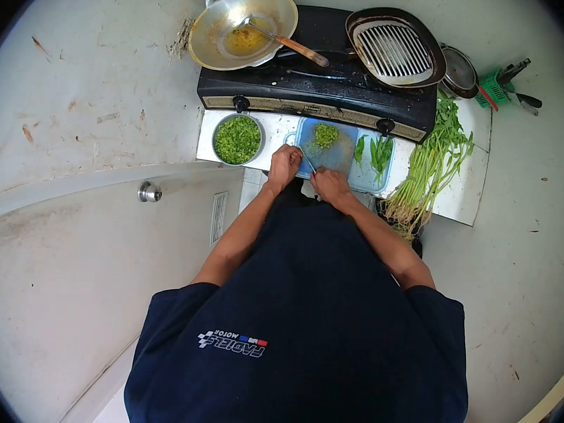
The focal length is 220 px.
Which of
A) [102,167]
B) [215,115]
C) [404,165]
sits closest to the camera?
[102,167]

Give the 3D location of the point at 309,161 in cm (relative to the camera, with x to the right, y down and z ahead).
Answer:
(8.1, -15.2, 64.2)

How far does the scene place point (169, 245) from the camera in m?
0.76

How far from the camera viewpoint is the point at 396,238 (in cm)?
38.6

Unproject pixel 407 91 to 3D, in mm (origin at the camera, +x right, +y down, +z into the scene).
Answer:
(342, -335, 459)

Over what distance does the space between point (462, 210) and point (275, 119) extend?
76.6cm

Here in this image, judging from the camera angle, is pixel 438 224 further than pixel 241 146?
Yes

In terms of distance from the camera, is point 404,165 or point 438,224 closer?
point 404,165

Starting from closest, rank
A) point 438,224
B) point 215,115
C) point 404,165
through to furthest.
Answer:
point 404,165 < point 215,115 < point 438,224

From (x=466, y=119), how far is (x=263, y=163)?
31.33 inches

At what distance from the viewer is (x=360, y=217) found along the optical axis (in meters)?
0.47

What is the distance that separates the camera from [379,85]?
472mm

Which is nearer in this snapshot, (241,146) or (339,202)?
(339,202)

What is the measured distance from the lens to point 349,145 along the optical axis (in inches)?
24.14

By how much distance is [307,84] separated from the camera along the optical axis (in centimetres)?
50.6

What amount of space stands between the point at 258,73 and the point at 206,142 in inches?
12.65

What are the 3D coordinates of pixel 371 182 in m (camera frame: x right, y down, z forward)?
(0.281, -0.094, 0.643)

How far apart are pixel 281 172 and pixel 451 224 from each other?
784mm

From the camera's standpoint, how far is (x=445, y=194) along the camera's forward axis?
611 mm

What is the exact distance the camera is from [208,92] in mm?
560

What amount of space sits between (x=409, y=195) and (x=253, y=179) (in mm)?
1250

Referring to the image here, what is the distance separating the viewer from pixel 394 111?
486mm

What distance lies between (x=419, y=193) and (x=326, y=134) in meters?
0.37
